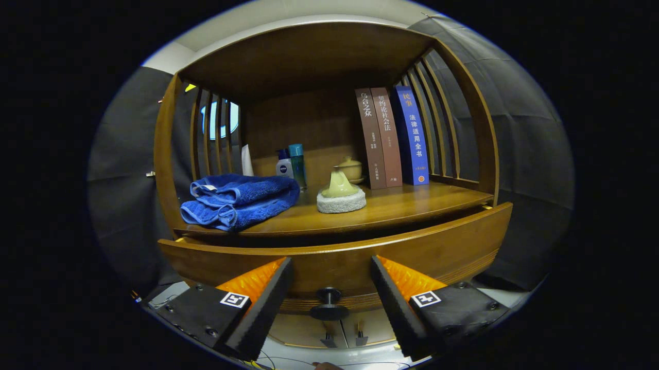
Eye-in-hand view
Camera-to-point at column 265, row 74 range?
Options: 292 mm | 610 mm
292 mm
What distance separates the point at column 303, row 282 from the camera?
Options: 136 mm | 226 mm
136 mm
Where along the depth axis is the point at column 283, row 257, counting from the camera?
Options: 134 mm | 88 mm
134 mm
I want to know how far the point at column 247, row 160 is from the camera.
Options: 416 mm | 727 mm
416 mm
What's the camera's distance to the point at column 412, row 115?
Options: 432 mm | 300 mm
300 mm
Any idea how far the point at column 303, row 282 is from the point at column 247, row 160?
Options: 716 mm | 402 mm
402 mm
